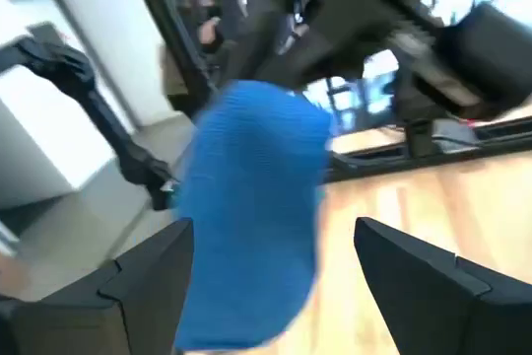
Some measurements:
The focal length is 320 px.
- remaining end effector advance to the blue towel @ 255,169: 26 millimetres.
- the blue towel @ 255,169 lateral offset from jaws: 9 millimetres left.
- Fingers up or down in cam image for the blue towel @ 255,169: Up.
